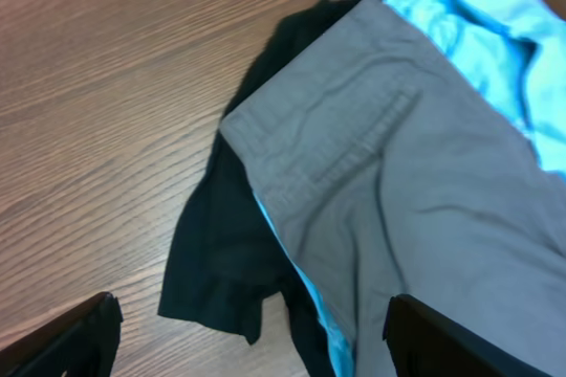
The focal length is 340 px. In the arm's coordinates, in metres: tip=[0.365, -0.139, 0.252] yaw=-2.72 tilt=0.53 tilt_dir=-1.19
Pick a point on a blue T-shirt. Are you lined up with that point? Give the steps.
Blue T-shirt: at (486, 52)
Going straight down, the gripper lands at: (246, 247)
Error right in the image: about 0.238 m
Error up in the image: about 0.195 m
Image right, in the arm's axes = (cos(yaw), sin(yaw)) = (cos(-2.72), sin(-2.72)) = (-0.912, -0.409)
Image up, in the arm's axes = (-sin(yaw), cos(yaw)) = (0.409, -0.912)
Move = error right * image right + error up * image up = 0.238 * (-0.912, -0.409) + 0.195 * (0.409, -0.912) = (-0.137, -0.275) m
New position = tip + move = (0.365, -0.139) + (-0.137, -0.275) = (0.228, -0.414) m
Distance to move = sqrt((-0.137)^2 + (-0.275)^2) = 0.307 m
Lined up (within 0.02 m)? 0.307 >= 0.02, so no
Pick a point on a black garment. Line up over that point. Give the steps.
Black garment: at (225, 251)
Going straight down, the gripper lands at: (246, 247)
Error right in the image: about -0.020 m
Error up in the image: about -0.004 m
Image right, in the arm's axes = (cos(yaw), sin(yaw)) = (cos(-2.72), sin(-2.72)) = (-0.912, -0.409)
Image up, in the arm's axes = (-sin(yaw), cos(yaw)) = (0.409, -0.912)
Move = error right * image right + error up * image up = -0.020 * (-0.912, -0.409) + (-0.004) * (0.409, -0.912) = (0.017, 0.012) m
New position = tip + move = (0.365, -0.139) + (0.017, 0.012) = (0.382, -0.127) m
Distance to move = sqrt(0.017^2 + 0.012^2) = 0.021 m
Lined up before the move (within 0.02 m)? 0.021 >= 0.02, so no
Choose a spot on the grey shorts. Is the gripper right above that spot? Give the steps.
Grey shorts: at (423, 189)
Going straight down, the gripper lands at: (246, 247)
Error right in the image: about 0.168 m
Error up in the image: about 0.057 m
Image right, in the arm's axes = (cos(yaw), sin(yaw)) = (cos(-2.72), sin(-2.72)) = (-0.912, -0.409)
Image up, in the arm's axes = (-sin(yaw), cos(yaw)) = (0.409, -0.912)
Move = error right * image right + error up * image up = 0.168 * (-0.912, -0.409) + 0.057 * (0.409, -0.912) = (-0.130, -0.121) m
New position = tip + move = (0.365, -0.139) + (-0.130, -0.121) = (0.235, -0.260) m
Distance to move = sqrt((-0.130)^2 + (-0.121)^2) = 0.178 m
Lined up (within 0.02 m)? 0.178 >= 0.02, so no
